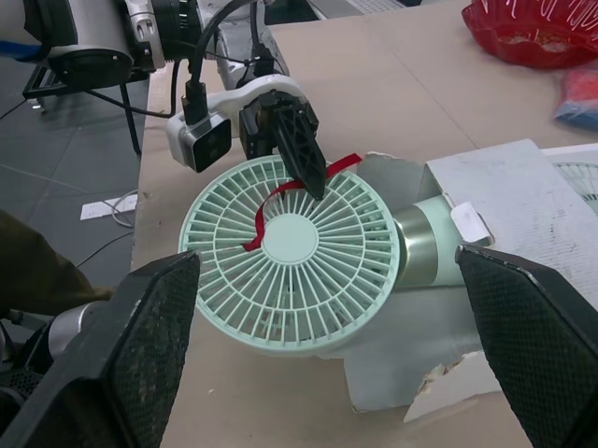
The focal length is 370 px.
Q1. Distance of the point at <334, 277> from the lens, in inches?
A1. 8.6in.

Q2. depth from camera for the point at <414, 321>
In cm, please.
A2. 29.2cm.

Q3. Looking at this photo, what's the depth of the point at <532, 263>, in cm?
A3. 7.5cm.

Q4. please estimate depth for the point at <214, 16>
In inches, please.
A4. 10.6in.

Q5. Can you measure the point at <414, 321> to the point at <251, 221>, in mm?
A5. 154mm.

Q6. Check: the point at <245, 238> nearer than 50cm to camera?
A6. Yes.

